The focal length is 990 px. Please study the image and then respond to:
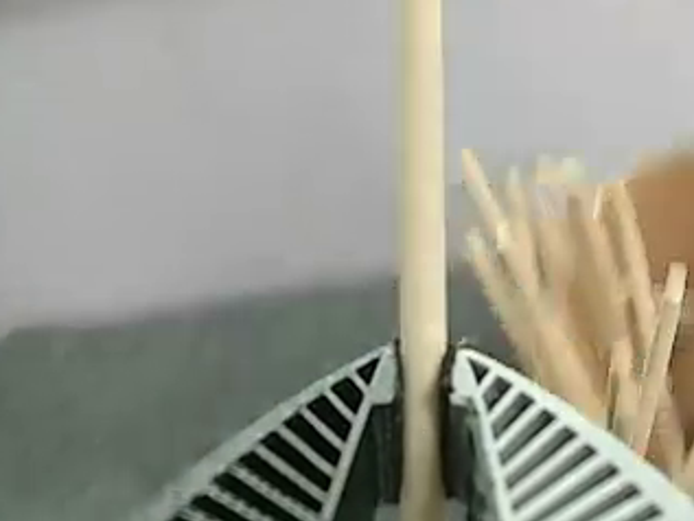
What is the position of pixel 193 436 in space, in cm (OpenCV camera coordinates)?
(-8.6, 10.0, 58.2)

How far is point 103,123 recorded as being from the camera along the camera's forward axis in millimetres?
634

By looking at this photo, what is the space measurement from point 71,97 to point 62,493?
9.20 inches

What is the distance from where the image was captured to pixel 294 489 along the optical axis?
0.107m

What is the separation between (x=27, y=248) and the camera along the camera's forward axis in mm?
712

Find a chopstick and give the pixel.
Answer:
(419,25)

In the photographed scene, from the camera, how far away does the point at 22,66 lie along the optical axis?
2.008ft

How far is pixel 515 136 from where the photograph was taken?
593mm

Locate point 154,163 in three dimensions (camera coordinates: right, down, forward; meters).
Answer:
(-0.122, -0.063, 0.649)

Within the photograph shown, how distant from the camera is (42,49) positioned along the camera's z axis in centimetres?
60.2

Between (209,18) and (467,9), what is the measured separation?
148mm

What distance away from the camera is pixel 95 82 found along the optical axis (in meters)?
0.613

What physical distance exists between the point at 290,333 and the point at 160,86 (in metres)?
0.168

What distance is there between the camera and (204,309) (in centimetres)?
66.6

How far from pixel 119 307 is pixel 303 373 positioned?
0.187 meters

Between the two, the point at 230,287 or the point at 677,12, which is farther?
the point at 230,287

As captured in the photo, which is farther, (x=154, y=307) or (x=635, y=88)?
(x=154, y=307)
